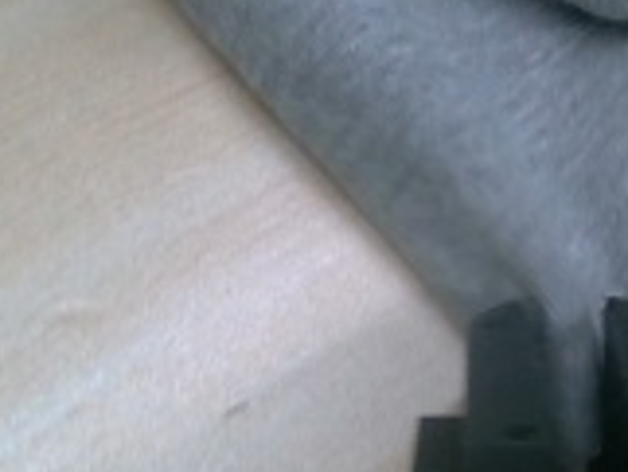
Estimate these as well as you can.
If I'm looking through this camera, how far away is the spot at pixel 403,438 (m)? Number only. 0.110
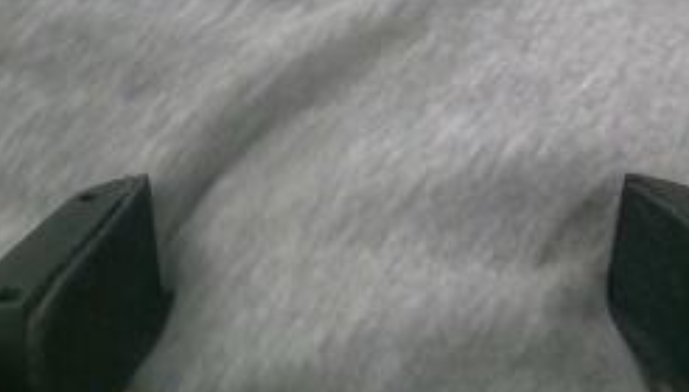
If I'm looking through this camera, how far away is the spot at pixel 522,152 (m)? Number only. 0.092
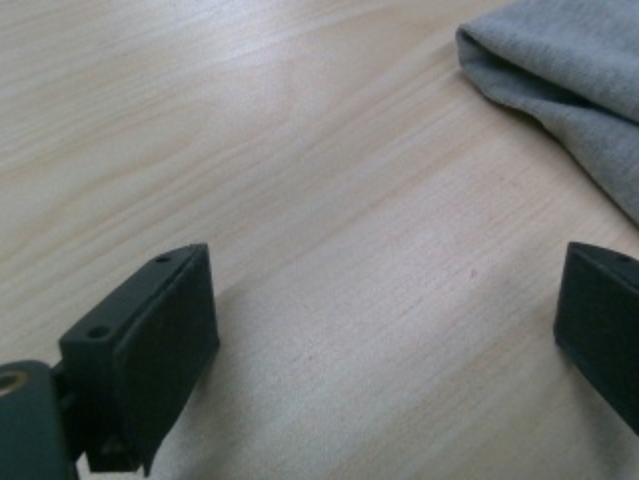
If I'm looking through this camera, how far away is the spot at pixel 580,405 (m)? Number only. 0.093
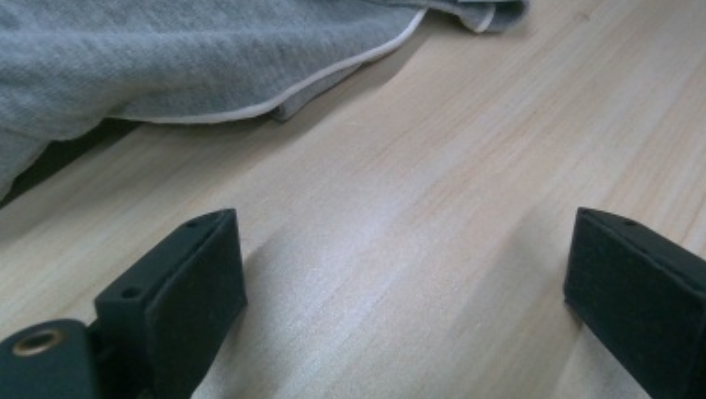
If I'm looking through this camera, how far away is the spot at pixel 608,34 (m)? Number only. 0.148
